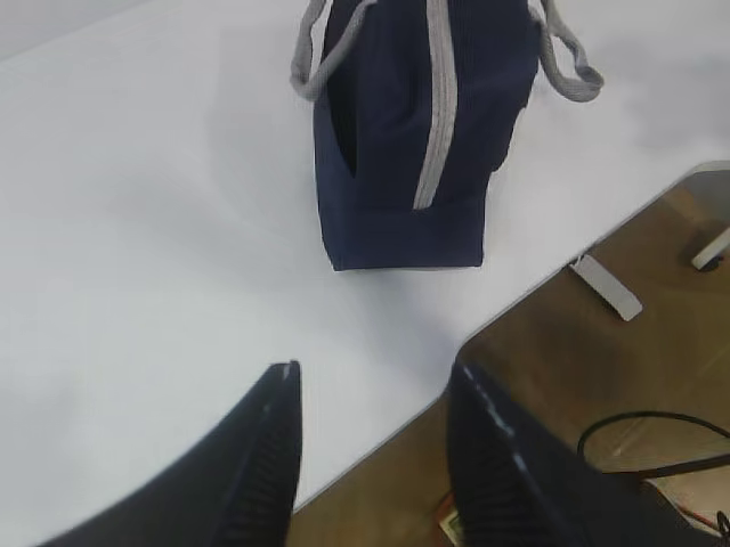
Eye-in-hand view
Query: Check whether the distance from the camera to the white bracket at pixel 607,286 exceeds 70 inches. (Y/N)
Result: N
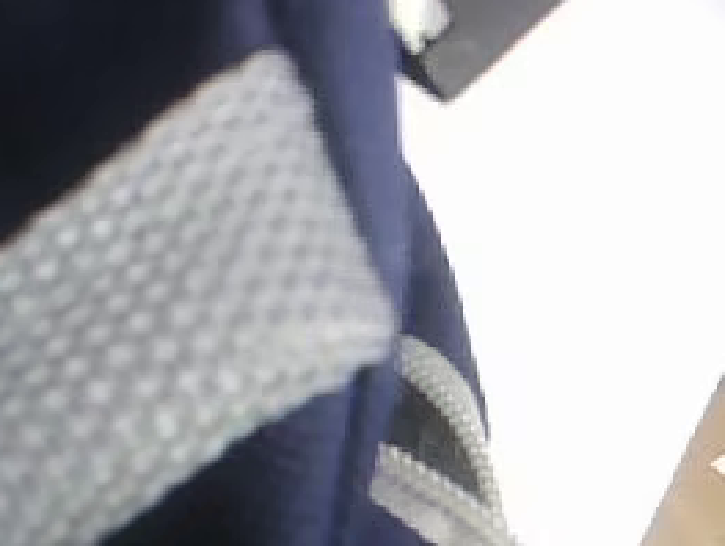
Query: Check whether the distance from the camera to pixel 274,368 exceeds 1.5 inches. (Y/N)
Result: Y
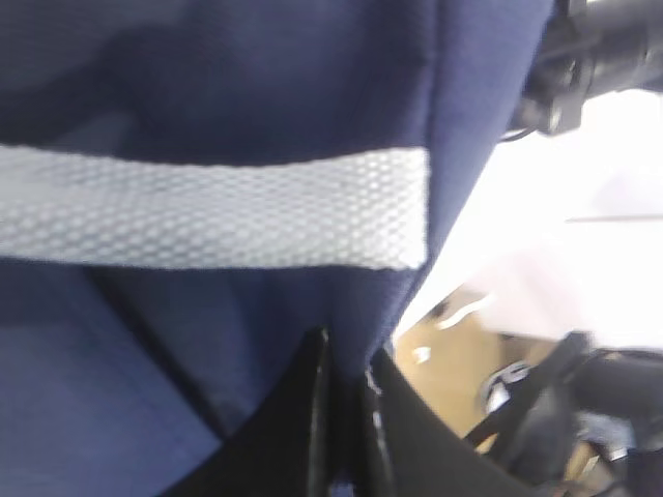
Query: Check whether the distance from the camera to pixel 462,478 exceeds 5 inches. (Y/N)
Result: N
